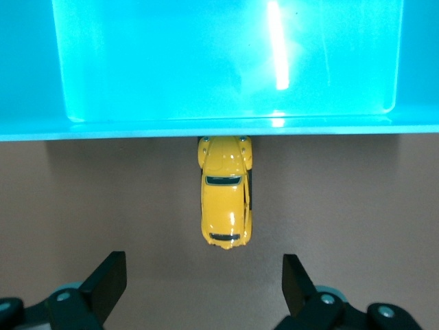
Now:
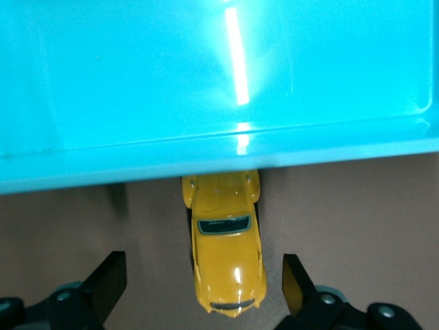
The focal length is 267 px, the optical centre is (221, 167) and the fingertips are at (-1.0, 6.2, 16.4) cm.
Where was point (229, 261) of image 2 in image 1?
[224, 204]
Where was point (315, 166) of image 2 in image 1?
[298, 147]
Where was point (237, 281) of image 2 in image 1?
[228, 218]
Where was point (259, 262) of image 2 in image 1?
[246, 209]
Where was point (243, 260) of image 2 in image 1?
[234, 205]
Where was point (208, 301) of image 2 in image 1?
[207, 229]
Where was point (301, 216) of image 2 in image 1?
[285, 184]
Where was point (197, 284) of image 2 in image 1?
[202, 220]
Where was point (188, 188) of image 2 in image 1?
[202, 154]
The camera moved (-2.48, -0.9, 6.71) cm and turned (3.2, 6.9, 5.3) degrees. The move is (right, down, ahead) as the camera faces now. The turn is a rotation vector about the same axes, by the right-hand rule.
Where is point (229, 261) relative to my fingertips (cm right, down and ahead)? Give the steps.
Match in image 1: (224, 204)
Lens distortion: small
Without the rotation = (224, 204) rotated by (-3.2, -6.9, -5.3) degrees = (196, 221)
Parallax in y = 221 - 261 = -40 px
Pixels from centre = 221 - 167 = 54 px
Depth = (focal length · move down - pixels from centre · move ahead) / parallax = (267 · (-0.9) - 54 · 6.71) / (-40) = (-240.3 - 362.34) / (-40) = -602.64 / (-40) = 15.1 cm
Right of the camera = (x - centre x) · depth / focal length = (229 - 221) · 15.1 / 267 = 0.5 cm
Down from the camera = (y - centre y) · depth / focal length = (261 - 167) · 15.1 / 267 = 5.3 cm
Offset = (right, down, depth) - fingertips = (0.5, 5.3, 15.1) - (-1.0, 6.2, 16.4) = (1.5, -0.9, -1.3) cm
Between the fingers? maybe
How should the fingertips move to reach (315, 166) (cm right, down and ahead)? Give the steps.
Match in image 1: (298, 147)
Lens distortion: small
Without the rotation = (298, 147) rotated by (-3.2, -6.9, -5.3) degrees = (263, 157)
Parallax in x = 263 - 315 = -52 px
Pixels from centre = 263 - 221 = 42 px
Depth = (focal length · move right - pixels from centre · move ahead) / parallax = (267 · (-2.48) - 42 · 6.71) / (-52) = (-662.16 - 281.82) / (-52) = -943.98 / (-52) = 18.2 cm
Right of the camera = (x - centre x) · depth / focal length = (315 - 221) · 18.2 / 267 = 6.4 cm
Down from the camera = (y - centre y) · depth / focal length = (166 - 167) · 18.2 / 267 = -0.1 cm
Offset = (right, down, depth) - fingertips = (6.4, -0.1, 18.2) - (-1.0, 6.2, 16.4) = (7.4, -6.3, 1.8) cm
Between the fingers? no
